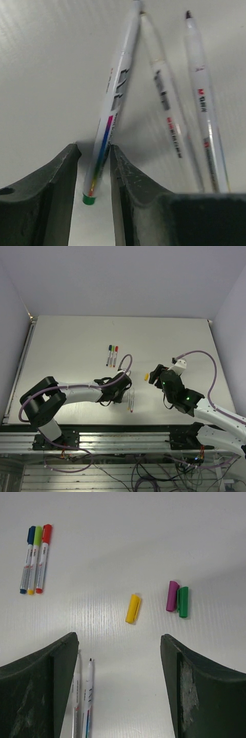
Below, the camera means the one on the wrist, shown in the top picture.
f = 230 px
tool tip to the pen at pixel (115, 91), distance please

3.9 cm.

